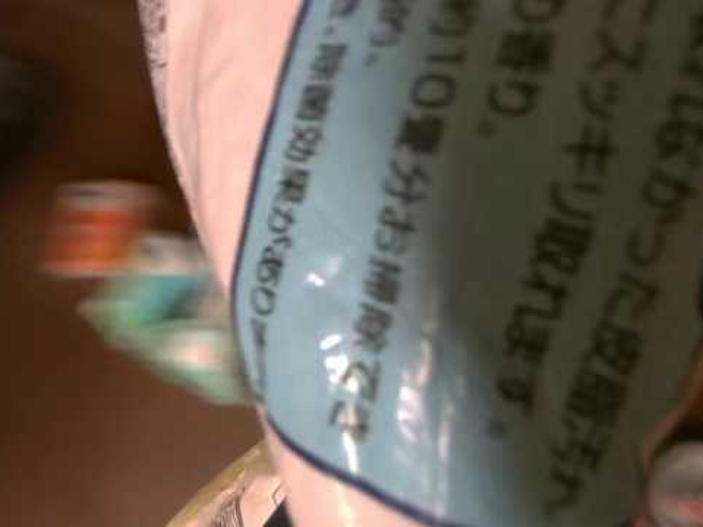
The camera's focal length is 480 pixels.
Distance between point (186, 363) and point (113, 499) please
Measure in cm. ~11 centimeters
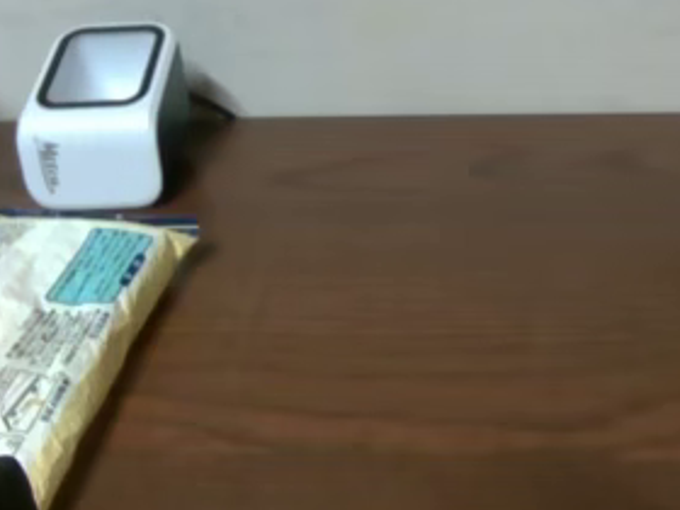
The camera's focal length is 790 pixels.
Distance between point (316, 389) and point (598, 389) please
Measure in cm. ~12 centimeters
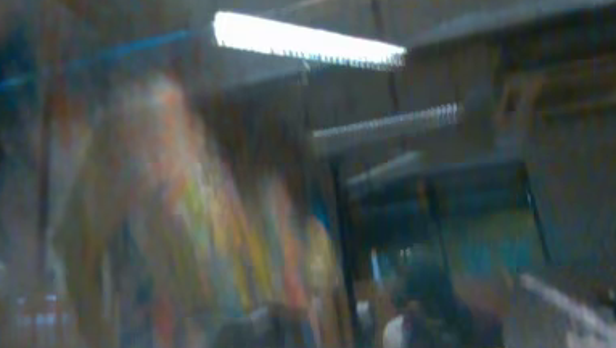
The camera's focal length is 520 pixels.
Distance between point (8, 0) and point (177, 39) please
Measure in cm. ~53 centimeters
